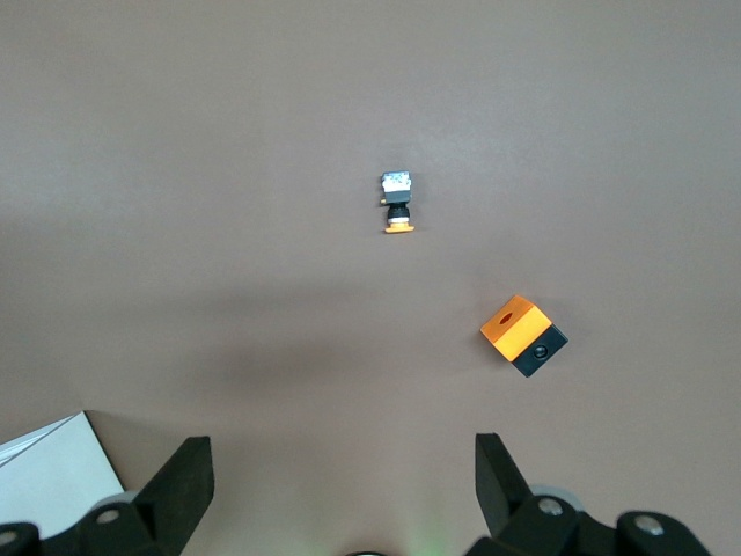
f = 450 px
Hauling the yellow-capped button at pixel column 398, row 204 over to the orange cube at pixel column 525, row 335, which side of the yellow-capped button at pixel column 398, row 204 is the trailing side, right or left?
Left
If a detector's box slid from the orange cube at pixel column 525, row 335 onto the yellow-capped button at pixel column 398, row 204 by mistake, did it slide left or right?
Left
